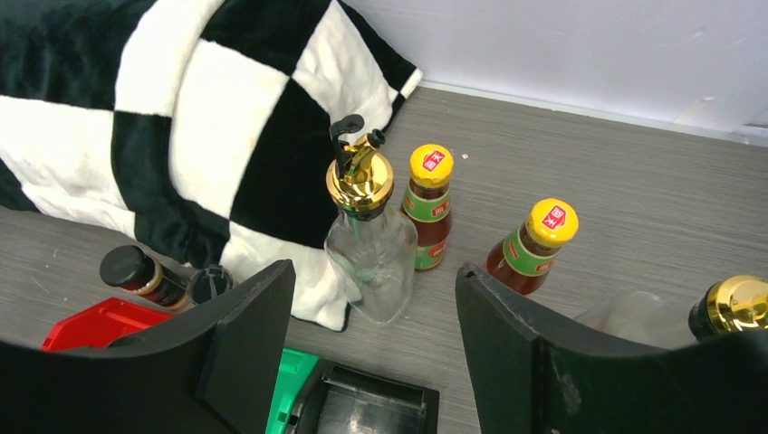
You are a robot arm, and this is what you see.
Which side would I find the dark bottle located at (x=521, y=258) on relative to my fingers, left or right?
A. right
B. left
A.
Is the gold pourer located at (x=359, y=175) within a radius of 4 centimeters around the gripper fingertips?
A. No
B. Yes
A.
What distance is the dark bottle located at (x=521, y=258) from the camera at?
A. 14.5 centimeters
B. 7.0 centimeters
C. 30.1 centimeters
C.
